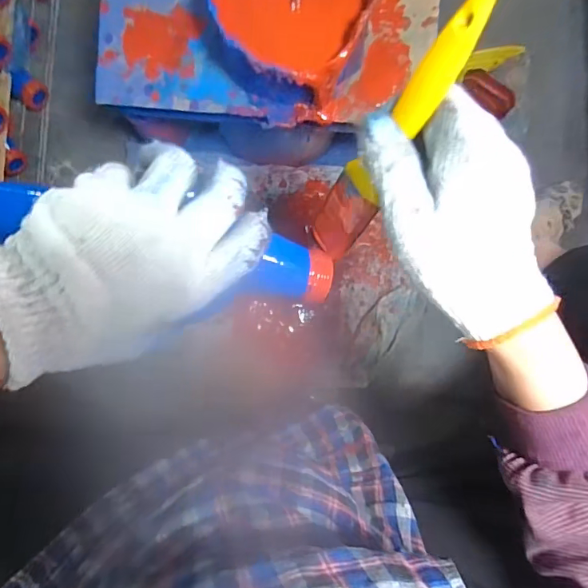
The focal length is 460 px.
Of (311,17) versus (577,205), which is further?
(577,205)

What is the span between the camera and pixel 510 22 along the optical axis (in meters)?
0.896

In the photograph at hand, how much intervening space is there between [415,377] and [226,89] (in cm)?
47.5

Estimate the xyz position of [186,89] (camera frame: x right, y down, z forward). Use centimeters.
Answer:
(-12.2, -23.1, 52.8)

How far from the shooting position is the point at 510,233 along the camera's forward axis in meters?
0.249

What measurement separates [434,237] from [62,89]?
780 millimetres

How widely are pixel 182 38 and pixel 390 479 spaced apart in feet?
1.678

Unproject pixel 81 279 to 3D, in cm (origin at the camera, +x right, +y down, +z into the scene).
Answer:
(-9.8, -0.7, 21.2)

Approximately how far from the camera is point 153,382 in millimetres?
691

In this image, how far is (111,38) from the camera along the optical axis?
1.716 ft

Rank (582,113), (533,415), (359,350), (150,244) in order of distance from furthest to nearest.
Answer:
(582,113), (359,350), (533,415), (150,244)

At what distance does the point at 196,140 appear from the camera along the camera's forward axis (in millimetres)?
754

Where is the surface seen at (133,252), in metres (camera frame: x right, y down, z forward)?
(-0.075, -0.019, 0.216)

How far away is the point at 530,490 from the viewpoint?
25.2cm

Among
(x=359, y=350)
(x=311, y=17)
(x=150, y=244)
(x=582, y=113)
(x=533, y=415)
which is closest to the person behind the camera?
(x=150, y=244)

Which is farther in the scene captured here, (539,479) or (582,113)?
(582,113)

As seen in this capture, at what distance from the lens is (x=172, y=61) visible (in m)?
0.528

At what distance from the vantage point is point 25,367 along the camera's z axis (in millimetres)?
210

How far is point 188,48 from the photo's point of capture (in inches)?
20.84

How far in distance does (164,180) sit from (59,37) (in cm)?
76.2

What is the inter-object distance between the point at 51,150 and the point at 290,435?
62.5cm

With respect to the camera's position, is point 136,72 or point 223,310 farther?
point 223,310

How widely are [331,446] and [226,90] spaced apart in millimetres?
409
